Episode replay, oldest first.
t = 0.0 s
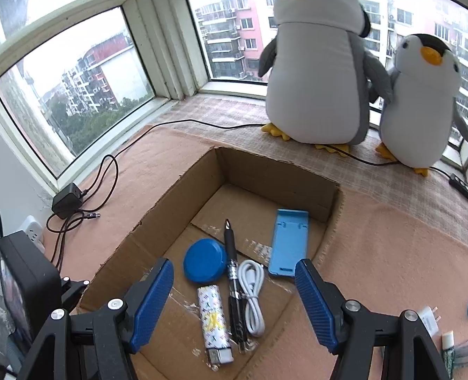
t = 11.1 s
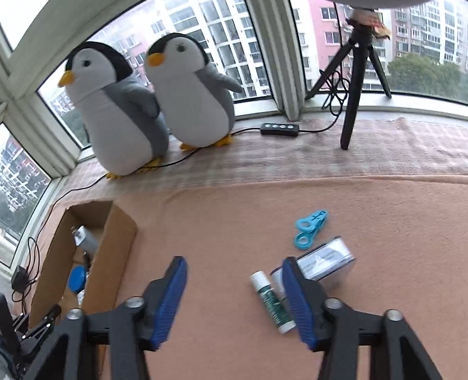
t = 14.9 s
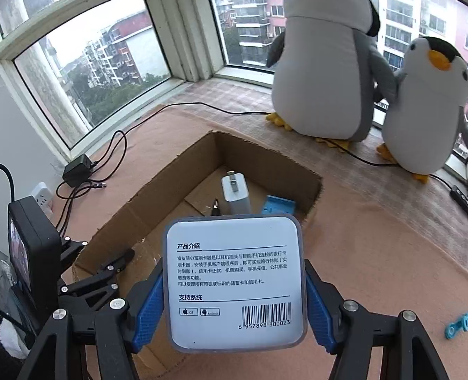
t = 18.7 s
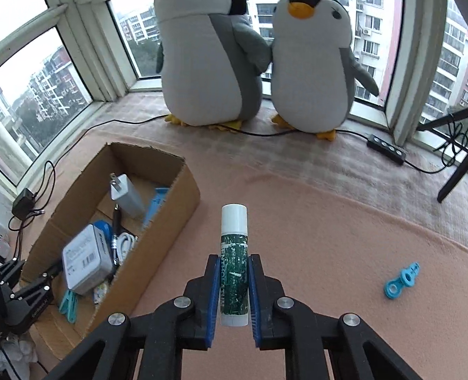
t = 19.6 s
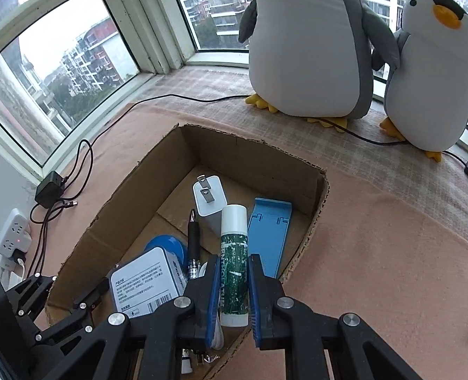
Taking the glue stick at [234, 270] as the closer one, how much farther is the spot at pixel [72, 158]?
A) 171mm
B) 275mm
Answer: B)
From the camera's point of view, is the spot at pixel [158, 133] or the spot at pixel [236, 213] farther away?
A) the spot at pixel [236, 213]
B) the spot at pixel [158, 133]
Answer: B)
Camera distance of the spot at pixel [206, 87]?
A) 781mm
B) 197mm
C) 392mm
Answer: C)
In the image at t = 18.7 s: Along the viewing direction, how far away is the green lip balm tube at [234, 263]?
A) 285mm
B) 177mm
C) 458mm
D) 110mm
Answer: D)
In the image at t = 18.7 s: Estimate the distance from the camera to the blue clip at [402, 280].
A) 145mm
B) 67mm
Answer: A)
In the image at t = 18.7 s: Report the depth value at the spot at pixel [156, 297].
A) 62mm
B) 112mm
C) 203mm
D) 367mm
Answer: C)
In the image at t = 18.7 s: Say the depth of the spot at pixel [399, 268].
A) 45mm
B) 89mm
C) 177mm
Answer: C)
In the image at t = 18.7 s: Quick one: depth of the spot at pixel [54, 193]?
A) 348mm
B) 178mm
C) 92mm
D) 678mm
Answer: A)
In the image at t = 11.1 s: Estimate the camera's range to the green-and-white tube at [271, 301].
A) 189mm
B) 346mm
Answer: A)
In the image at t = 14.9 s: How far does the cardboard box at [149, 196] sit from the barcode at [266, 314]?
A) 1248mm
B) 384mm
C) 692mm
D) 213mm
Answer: D)
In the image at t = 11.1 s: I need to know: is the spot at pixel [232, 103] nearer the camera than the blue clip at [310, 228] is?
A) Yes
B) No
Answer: B)
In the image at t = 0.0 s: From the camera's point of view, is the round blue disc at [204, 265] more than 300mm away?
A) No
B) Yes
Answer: A)
